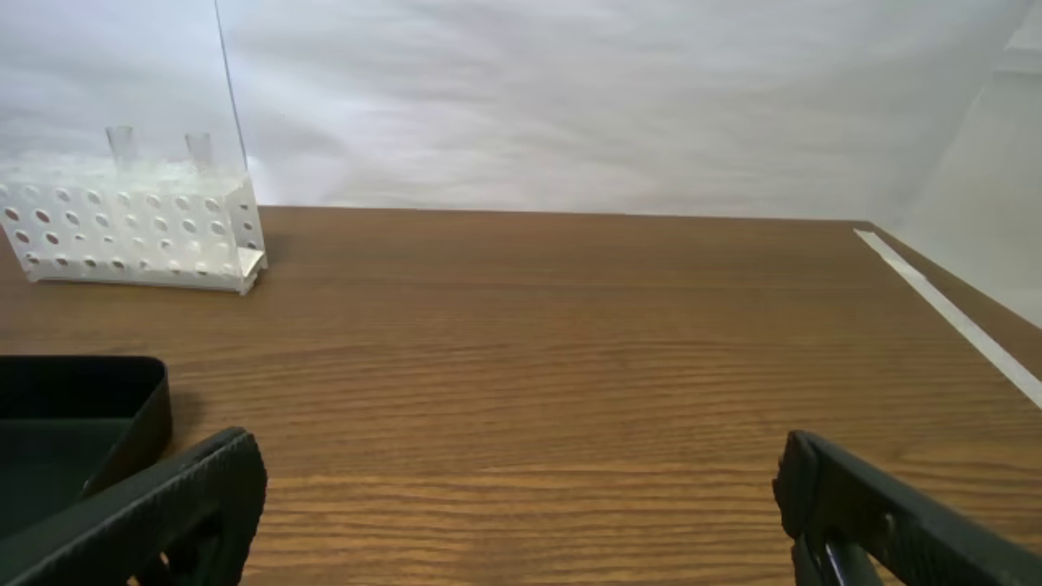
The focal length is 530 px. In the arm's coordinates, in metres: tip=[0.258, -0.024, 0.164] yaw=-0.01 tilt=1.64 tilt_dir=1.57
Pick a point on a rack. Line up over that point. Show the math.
Rack: pixel (132, 230)
Where the gripper would land: below the picture
Error right in the picture ≈ -0.320 m
Error up in the picture ≈ 0.292 m
Picture right, in the arm's axes = (cos(yaw), sin(yaw)) = (cos(-0.01), sin(-0.01)) = (1.000, -0.010)
Picture up, in the arm's axes = (-sin(yaw), cos(yaw)) = (0.010, 1.000)
Move = error right × picture right + error up × picture up = -0.320 × (1.000, -0.010) + 0.292 × (0.010, 1.000) = (-0.317, 0.295) m
New position = tip + move = (0.258, -0.024) + (-0.317, 0.295) = (-0.059, 0.271) m
Distance to move = √((-0.317)² + 0.295²) = 0.433 m
Lined up before moving (within 0.02 m)? 0.433 ≥ 0.02, so no
